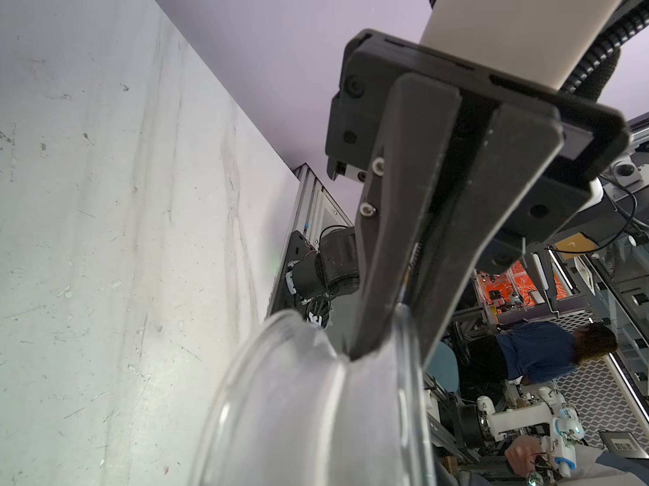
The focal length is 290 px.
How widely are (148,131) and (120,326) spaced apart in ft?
0.748

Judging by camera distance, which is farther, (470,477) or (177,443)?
(177,443)

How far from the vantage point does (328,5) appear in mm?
500

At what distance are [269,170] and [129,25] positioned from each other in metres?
0.275

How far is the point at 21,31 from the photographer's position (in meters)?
0.288

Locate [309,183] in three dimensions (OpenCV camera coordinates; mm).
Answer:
(-36, -131, 691)

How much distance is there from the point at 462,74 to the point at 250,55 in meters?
0.575

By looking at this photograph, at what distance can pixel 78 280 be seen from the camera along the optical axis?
25.8 cm

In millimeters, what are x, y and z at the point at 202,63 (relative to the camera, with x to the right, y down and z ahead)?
(-214, -295, 514)

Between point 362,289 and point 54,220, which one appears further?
point 54,220

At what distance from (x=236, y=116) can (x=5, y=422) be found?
0.483 meters

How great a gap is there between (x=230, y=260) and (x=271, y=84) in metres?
0.371

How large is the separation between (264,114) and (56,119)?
395mm

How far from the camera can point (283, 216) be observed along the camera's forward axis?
1.816 ft

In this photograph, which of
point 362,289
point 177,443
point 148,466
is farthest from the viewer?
point 177,443

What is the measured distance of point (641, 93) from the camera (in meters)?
0.540

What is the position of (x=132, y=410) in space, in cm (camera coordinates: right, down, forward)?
(-16.6, 13.6, 25.6)

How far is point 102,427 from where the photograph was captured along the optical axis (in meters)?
0.237

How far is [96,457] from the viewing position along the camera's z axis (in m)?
0.228

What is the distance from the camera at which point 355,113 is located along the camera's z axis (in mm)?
114

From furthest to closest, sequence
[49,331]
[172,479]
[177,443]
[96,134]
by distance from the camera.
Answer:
[96,134] > [177,443] > [49,331] > [172,479]

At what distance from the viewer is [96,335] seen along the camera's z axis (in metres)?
0.255

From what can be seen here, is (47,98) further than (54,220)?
Yes
